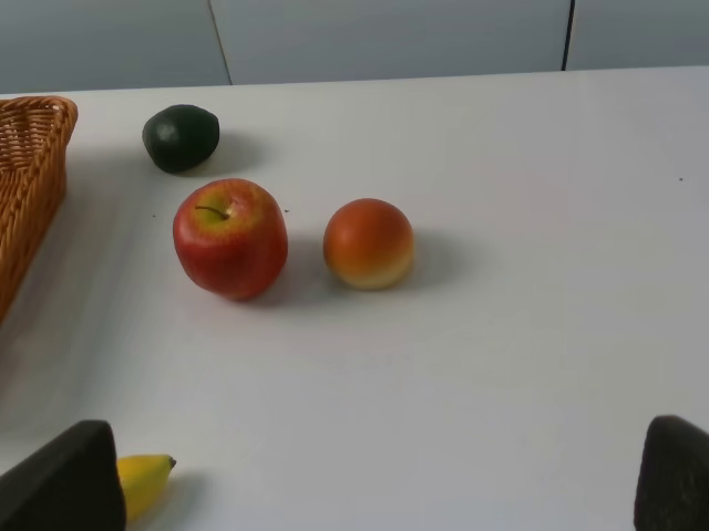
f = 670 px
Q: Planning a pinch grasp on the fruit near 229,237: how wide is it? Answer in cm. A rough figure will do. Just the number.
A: 8
